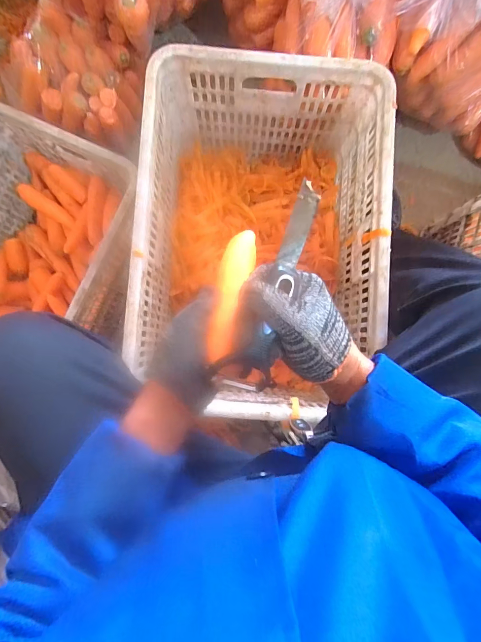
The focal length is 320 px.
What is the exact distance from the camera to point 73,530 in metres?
0.271

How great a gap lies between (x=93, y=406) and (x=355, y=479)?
284mm

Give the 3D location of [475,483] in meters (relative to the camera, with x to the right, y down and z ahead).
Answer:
(0.195, 0.135, 0.268)

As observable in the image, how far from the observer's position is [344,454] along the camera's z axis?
25.5 cm

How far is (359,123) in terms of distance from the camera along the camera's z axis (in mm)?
663

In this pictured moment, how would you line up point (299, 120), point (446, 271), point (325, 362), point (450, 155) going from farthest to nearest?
point (450, 155) > point (299, 120) > point (446, 271) > point (325, 362)

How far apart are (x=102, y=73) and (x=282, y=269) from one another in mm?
702

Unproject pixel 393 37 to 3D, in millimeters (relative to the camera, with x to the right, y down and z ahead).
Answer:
(292, -540, 619)

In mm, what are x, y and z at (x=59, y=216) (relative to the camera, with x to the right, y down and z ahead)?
(-405, -235, 727)

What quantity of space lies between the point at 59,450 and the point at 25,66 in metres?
0.760

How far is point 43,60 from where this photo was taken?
65.2 cm

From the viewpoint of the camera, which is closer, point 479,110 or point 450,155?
point 479,110

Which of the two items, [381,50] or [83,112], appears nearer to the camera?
[381,50]

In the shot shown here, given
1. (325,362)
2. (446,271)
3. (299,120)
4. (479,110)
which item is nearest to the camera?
(325,362)

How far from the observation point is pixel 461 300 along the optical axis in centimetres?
39.6

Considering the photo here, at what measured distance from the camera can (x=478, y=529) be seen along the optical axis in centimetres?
25.6

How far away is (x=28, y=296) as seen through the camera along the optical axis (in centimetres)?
78.0

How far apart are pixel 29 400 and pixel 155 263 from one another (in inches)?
12.68

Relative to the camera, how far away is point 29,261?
79.3 centimetres

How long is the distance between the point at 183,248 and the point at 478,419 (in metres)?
0.606

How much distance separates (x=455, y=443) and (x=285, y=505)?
17.6cm

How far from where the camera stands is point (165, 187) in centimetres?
66.1

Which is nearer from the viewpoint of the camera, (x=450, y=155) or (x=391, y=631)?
(x=391, y=631)
